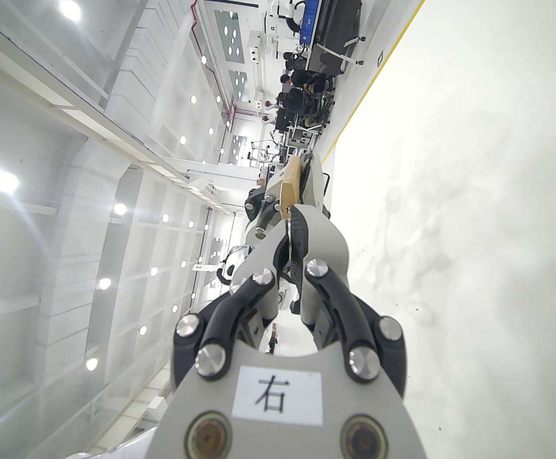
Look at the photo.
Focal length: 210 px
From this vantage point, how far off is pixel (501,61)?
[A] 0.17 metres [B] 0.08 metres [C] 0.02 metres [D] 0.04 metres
[A]
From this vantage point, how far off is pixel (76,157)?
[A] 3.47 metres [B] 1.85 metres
[A]
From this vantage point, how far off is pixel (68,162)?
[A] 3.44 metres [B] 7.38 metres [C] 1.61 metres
[A]
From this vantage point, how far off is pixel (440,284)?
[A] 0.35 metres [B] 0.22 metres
[B]
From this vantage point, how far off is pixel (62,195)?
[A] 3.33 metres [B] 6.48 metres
[A]
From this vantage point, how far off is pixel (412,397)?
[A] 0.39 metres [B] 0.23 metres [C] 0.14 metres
[B]
